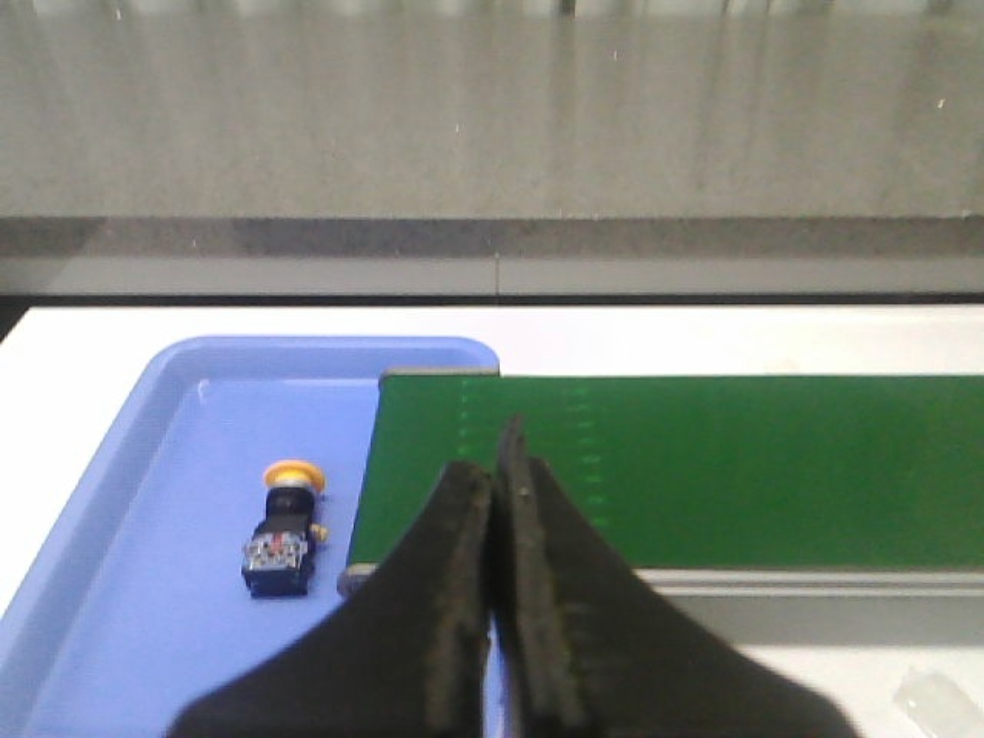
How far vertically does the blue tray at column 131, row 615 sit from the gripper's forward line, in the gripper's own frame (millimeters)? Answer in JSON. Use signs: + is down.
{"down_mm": 223}
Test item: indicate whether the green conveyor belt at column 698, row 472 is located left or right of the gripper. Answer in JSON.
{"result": "right"}
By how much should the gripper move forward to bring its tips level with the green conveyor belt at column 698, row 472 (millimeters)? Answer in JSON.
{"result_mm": 276}
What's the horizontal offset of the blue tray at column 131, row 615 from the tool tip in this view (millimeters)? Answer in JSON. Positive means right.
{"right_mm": -198}
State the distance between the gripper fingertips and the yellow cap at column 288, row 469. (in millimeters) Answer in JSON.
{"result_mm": 388}
